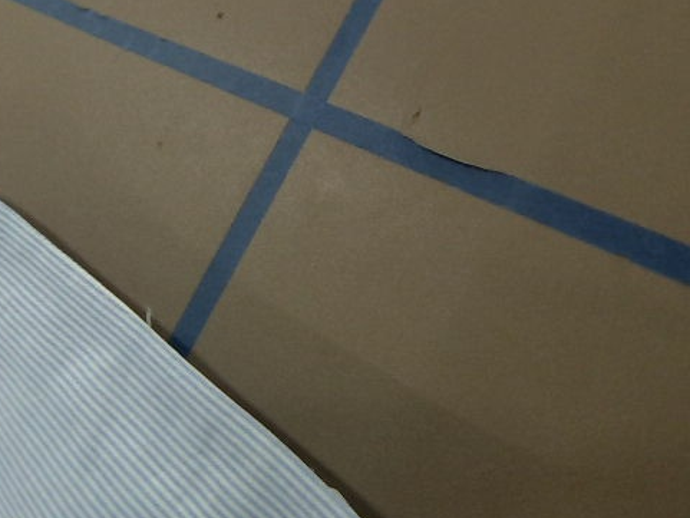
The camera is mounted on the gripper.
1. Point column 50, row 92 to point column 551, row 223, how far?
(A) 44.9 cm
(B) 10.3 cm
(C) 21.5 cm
(C) 21.5 cm
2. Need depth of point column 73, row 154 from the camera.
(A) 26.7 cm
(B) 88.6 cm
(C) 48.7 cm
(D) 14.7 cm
(A) 26.7 cm
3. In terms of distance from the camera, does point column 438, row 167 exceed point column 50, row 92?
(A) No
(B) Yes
(A) No
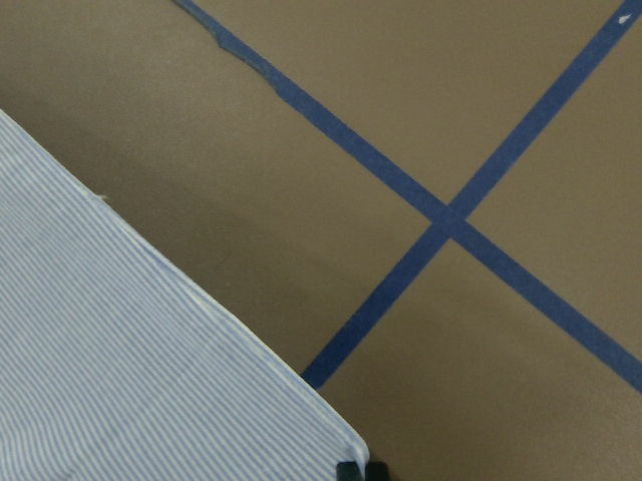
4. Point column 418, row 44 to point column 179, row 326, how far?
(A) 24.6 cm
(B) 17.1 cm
(B) 17.1 cm
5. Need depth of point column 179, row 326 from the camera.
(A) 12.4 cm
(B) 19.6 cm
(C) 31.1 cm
(B) 19.6 cm
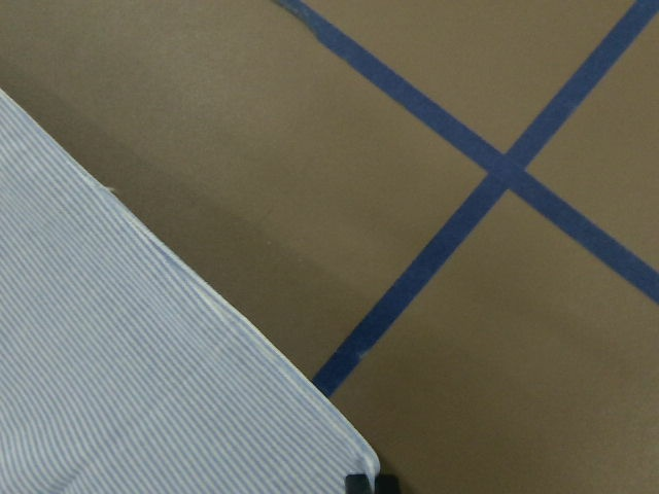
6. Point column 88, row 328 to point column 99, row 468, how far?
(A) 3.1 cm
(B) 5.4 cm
(B) 5.4 cm
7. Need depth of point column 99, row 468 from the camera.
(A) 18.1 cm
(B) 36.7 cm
(A) 18.1 cm
